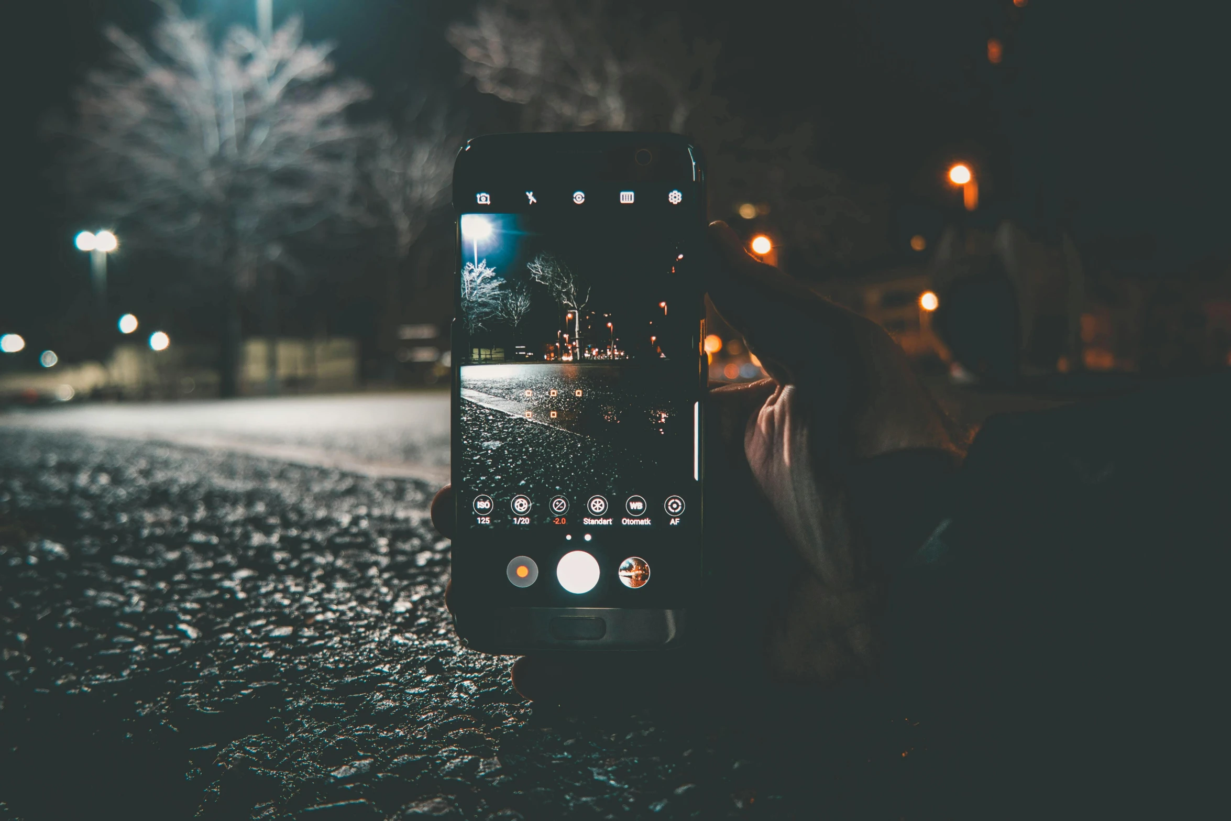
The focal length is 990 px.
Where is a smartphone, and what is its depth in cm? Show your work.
Pixel: (579, 392)
Endpoints: (575, 646), (582, 133)
Size in the image = √((582 - 575)² + (646 - 133)²) = 513 px
Actual size ≈ 15.0 cm
Depth = focal length × actual size / size in the image = 990 × 15.0 / 513 = 28.9 cm
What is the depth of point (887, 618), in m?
0.261
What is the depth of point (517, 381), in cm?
29.5
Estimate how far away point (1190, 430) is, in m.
0.221
